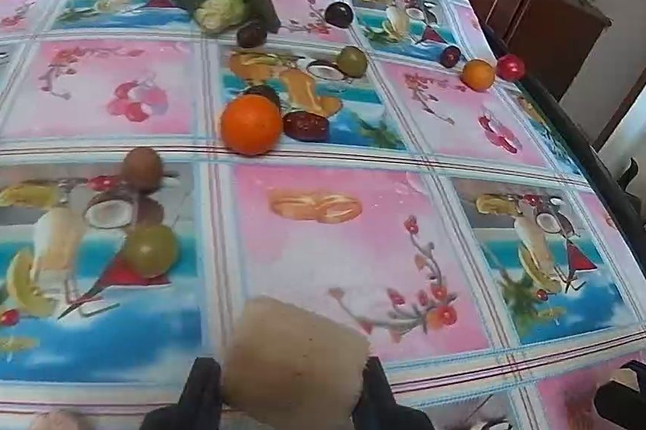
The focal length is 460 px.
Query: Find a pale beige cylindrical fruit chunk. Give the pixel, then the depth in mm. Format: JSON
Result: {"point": [295, 370], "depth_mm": 107}
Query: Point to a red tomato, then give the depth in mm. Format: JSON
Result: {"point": [510, 67], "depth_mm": 422}
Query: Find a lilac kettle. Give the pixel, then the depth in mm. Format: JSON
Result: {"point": null, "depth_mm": null}
